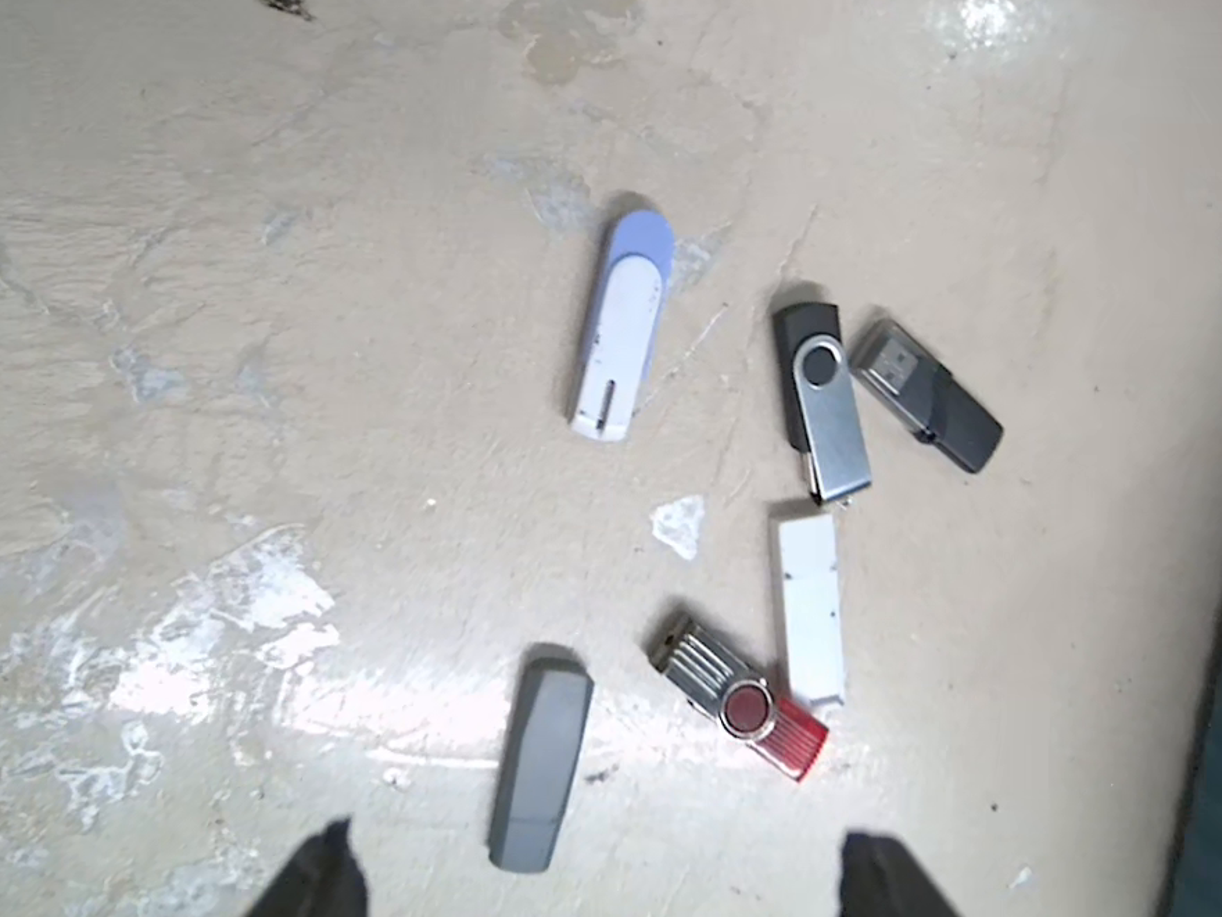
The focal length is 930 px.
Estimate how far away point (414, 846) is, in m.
0.25
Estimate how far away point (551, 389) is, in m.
0.26
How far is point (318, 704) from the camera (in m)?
0.25
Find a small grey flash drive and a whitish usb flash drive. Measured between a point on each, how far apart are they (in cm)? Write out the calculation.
Small grey flash drive: pixel (545, 734), depth ≈ 25.4 cm
Whitish usb flash drive: pixel (638, 243), depth ≈ 25.4 cm
Offset across the image ≈ 12.8 cm
Depth offset = 25.4 - 25.4 = 0.0 cm
Distance = √(offset across the image² + depth offset²) = √(12.8² + 0.0²) = 12.8 cm
